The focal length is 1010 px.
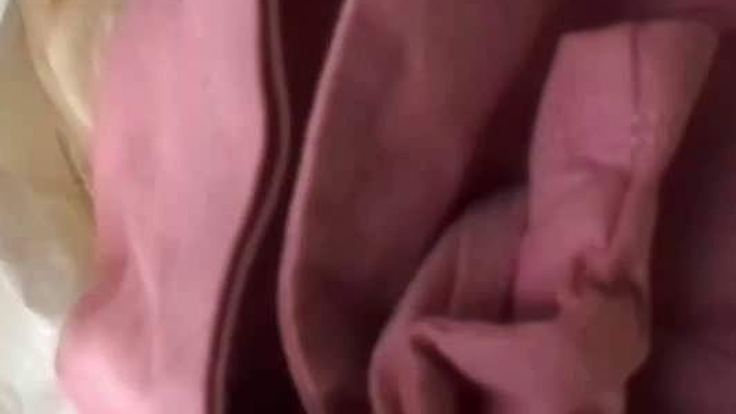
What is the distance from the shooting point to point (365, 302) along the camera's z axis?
13.0cm

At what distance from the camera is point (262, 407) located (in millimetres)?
132

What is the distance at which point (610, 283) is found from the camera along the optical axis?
4.70 inches

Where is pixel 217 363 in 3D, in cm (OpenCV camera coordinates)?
(-1.9, 2.0, 12.9)

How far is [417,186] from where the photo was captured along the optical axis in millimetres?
129

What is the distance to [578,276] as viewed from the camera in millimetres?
120

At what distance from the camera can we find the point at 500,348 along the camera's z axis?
0.387 feet

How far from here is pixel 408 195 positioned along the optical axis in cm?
12.9

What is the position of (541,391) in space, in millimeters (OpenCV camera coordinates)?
(19, 21, 118)

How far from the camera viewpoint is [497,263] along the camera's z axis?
0.13 m

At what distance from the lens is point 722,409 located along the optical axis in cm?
13.9
